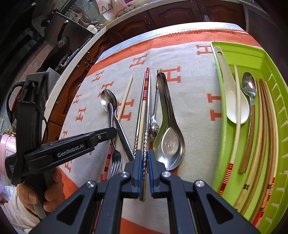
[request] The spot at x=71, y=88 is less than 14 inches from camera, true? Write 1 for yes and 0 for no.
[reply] 0
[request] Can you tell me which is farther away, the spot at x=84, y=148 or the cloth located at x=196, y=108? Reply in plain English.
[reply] For the spot at x=84, y=148 versus the cloth located at x=196, y=108, the deeper object is the cloth located at x=196, y=108.
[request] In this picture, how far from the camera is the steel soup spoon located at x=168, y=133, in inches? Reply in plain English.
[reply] From the viewpoint of this photo, the steel soup spoon located at x=168, y=133 is 5.8 inches away.
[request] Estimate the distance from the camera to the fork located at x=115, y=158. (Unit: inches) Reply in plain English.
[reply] From the lens, the fork located at x=115, y=158 is about 6.5 inches away.
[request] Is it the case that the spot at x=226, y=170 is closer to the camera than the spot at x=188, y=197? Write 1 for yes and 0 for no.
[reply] 0
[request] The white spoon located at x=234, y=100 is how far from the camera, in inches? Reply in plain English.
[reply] The white spoon located at x=234, y=100 lies at roughly 4.2 inches from the camera.
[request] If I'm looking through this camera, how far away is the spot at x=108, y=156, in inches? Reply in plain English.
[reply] The spot at x=108, y=156 lies at roughly 7.1 inches from the camera.
